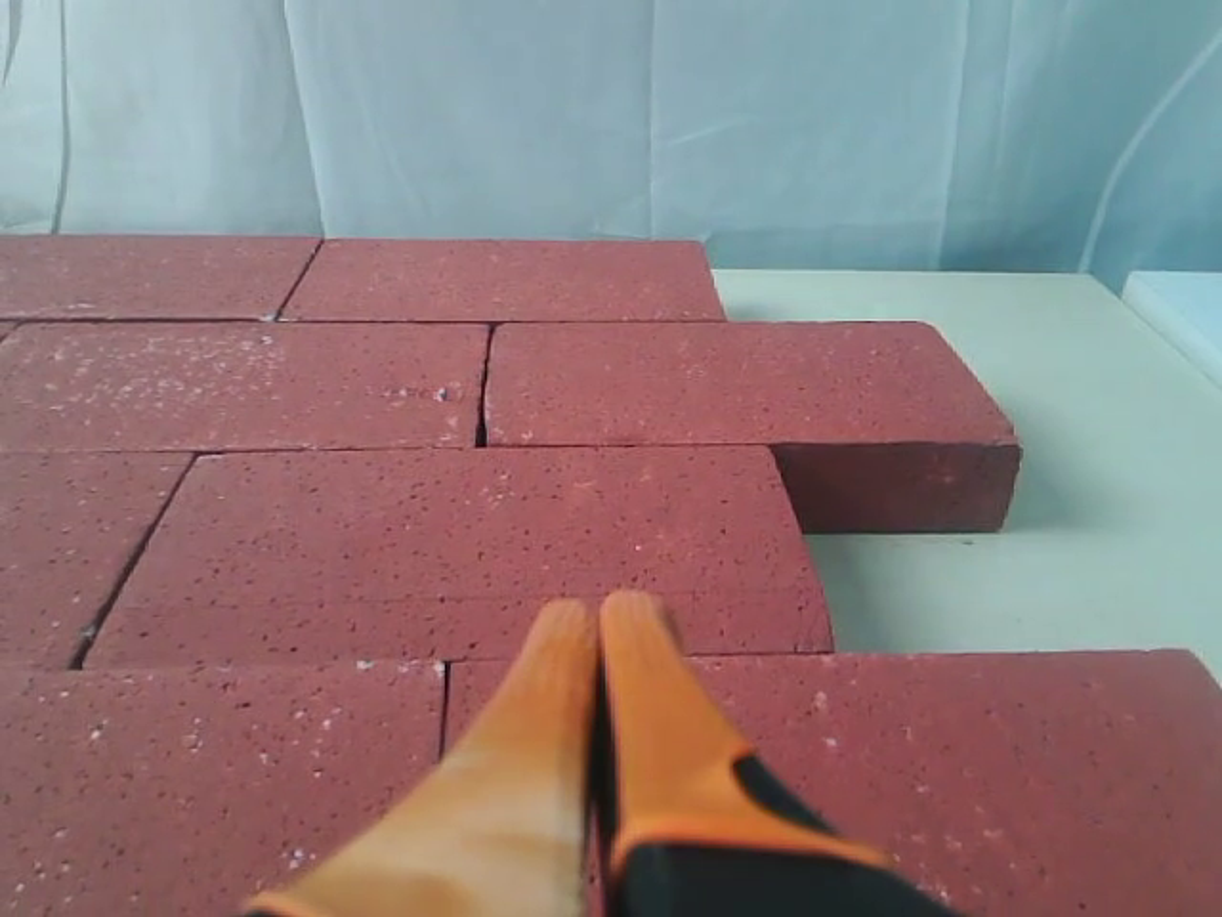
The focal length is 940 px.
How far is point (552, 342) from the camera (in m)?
0.476
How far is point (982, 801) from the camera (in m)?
0.259
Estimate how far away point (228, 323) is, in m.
0.484
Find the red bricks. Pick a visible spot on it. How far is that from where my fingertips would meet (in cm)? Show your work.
Where the fingertips would meet: at (603, 668), depth ≈ 12.0 cm
Red bricks: at (459, 545), depth ≈ 34.1 cm
Ahead = object depth − fingertip depth = 34.1 − 12.0 = 22.1 cm
Right of the fingertips ≈ -5.3 cm
Down from the fingertips ≈ 1.4 cm
Straight-line distance = √(ahead² + right² + down²) = √(22.1² + (-5.3)² + 1.4²) = 22.8 cm
